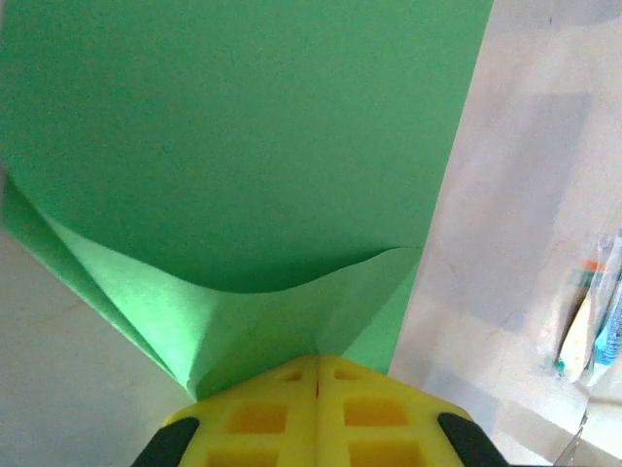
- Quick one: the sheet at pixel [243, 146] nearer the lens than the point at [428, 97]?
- Yes
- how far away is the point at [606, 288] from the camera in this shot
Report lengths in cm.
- 37.2 centimeters
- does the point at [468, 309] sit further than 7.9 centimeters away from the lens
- Yes
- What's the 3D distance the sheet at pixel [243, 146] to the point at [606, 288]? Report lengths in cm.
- 43.6 centimeters
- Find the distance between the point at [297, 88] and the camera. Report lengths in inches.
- 2.8 inches
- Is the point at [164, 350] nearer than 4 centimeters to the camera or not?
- No
